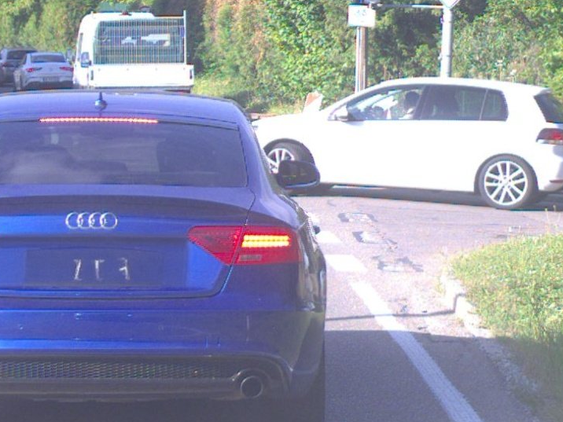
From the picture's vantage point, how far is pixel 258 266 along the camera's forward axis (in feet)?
32.5

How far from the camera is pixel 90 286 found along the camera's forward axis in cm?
993

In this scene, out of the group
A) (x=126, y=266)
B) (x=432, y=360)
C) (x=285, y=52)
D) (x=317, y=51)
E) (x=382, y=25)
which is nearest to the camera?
(x=126, y=266)

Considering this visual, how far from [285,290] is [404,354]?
4.48 metres

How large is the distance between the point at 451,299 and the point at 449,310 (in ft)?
2.76

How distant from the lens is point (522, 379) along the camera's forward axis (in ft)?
44.6

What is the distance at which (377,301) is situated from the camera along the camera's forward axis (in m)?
17.5

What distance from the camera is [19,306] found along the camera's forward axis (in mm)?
9807

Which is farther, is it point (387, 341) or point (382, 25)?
point (382, 25)

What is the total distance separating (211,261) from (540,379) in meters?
4.08

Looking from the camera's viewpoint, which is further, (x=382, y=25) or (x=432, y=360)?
(x=382, y=25)

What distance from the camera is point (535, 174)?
30.5 m

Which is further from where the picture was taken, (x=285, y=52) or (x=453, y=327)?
(x=285, y=52)

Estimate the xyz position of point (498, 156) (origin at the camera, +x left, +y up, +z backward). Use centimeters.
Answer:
(-247, 62, -3067)

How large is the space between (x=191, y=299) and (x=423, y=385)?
130 inches

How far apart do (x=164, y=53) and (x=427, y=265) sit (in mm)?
35532

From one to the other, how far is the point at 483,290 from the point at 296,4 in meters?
51.9

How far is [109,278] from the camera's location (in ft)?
32.4

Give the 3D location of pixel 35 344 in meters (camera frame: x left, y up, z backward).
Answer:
(0.88, -0.48, -9.74)

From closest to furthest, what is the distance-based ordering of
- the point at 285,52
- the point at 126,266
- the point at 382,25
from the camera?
the point at 126,266, the point at 382,25, the point at 285,52

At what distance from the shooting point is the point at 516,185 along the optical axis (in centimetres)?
3056

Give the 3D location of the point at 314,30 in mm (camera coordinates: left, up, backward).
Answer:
(-835, 4489, -67098)

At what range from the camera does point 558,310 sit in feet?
53.6
